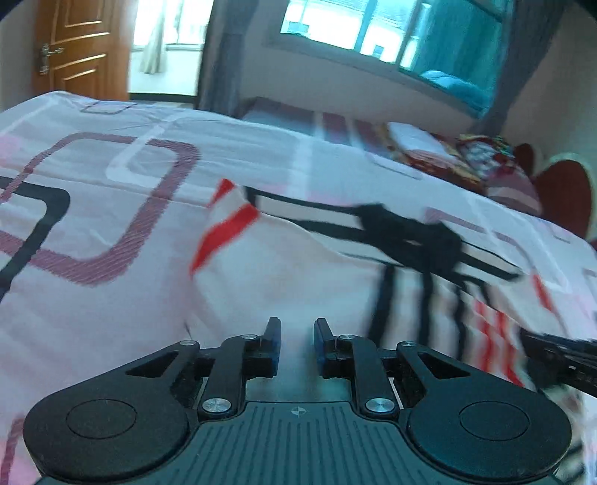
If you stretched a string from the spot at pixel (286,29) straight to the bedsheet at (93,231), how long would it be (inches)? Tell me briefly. Around 74in, point to point.
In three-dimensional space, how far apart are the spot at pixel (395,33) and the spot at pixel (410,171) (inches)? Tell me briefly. Close to 70in.
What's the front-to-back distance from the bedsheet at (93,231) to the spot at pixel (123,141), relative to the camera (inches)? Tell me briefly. 4in behind.
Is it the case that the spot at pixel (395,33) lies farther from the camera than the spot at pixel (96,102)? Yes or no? yes
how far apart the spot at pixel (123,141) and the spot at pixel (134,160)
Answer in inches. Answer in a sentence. The distance is about 3in.
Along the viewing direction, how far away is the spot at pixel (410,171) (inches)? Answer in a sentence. It's 18in away.
